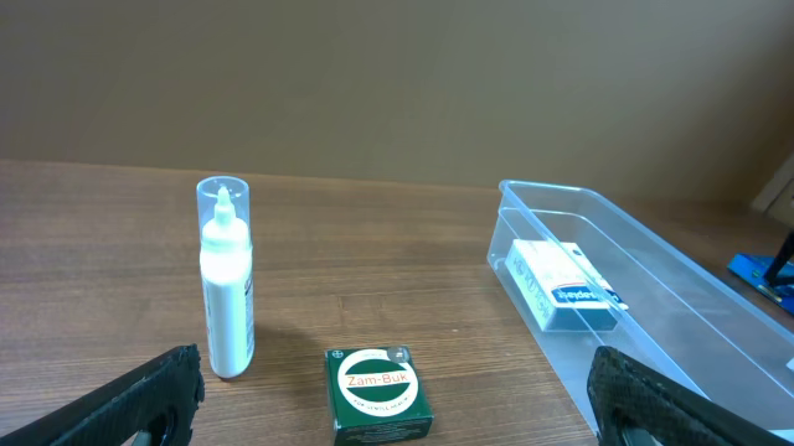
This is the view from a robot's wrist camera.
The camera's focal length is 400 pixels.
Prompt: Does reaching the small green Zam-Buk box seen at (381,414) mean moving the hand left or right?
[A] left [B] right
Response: [A] left

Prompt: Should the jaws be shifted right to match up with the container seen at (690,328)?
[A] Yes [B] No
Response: [A] Yes

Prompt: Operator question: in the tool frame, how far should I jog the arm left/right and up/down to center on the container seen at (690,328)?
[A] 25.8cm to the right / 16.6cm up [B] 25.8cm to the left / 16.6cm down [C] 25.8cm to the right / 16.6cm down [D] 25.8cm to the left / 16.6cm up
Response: [C] 25.8cm to the right / 16.6cm down

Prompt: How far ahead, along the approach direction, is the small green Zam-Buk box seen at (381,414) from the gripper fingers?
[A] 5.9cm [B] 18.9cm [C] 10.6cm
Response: [C] 10.6cm

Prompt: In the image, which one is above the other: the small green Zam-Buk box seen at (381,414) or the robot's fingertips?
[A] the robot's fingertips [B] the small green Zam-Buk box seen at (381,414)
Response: [A] the robot's fingertips

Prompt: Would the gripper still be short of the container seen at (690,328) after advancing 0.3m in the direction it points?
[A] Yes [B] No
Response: [B] No

